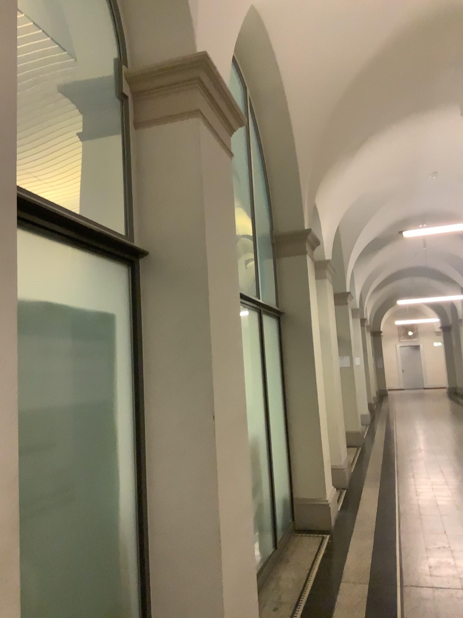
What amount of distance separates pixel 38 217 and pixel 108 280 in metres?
0.56

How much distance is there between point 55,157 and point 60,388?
2.75ft

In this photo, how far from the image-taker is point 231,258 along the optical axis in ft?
8.12

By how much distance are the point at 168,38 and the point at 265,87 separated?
2.67 m

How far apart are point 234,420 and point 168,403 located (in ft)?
1.30

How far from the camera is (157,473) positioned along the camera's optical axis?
2.27 meters

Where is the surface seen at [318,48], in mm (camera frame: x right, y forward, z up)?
(804, 4719, 2321)

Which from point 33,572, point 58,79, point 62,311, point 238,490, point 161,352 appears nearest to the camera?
point 33,572

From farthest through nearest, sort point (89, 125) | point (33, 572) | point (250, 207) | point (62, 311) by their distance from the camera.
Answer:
point (250, 207)
point (89, 125)
point (62, 311)
point (33, 572)

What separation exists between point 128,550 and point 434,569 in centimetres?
282

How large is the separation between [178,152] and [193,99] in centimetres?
28

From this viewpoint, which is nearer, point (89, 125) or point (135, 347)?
point (89, 125)

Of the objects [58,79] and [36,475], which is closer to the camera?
[36,475]

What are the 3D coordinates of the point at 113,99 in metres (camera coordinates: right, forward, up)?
(-0.53, 2.34, 0.92)

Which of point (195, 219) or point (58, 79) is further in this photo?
point (195, 219)

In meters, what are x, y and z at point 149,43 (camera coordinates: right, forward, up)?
(-0.38, 2.45, 1.23)

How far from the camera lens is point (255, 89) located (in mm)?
4953

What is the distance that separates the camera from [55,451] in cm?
173

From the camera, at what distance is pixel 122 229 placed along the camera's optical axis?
239 cm

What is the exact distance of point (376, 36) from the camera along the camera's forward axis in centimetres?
484

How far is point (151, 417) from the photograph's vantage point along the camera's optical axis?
2.31 m

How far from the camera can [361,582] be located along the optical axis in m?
3.78

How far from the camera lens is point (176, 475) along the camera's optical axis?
2248 millimetres
